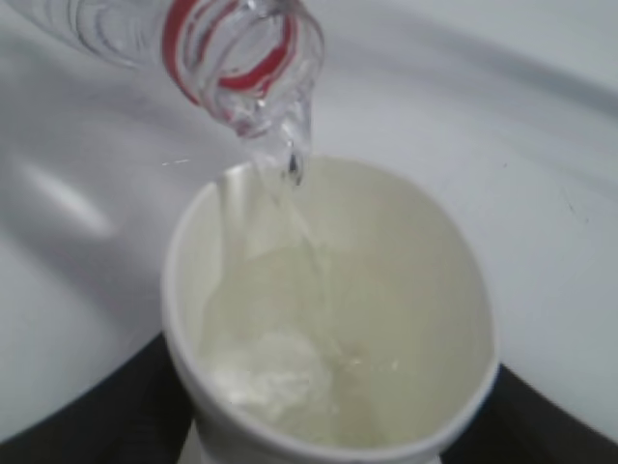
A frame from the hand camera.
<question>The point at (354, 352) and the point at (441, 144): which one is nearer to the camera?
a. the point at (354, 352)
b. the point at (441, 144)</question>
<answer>a</answer>
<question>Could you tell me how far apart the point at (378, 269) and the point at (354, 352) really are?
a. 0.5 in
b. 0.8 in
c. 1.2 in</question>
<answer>c</answer>
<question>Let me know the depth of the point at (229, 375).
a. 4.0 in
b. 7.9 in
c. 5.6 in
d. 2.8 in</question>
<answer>c</answer>
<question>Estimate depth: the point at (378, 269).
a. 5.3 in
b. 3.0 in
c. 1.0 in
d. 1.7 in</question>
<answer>a</answer>
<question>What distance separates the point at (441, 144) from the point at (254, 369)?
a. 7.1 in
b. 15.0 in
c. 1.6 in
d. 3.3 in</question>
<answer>a</answer>
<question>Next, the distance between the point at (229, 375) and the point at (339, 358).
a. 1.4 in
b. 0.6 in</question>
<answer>a</answer>
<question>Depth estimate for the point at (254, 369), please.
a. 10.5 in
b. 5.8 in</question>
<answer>b</answer>
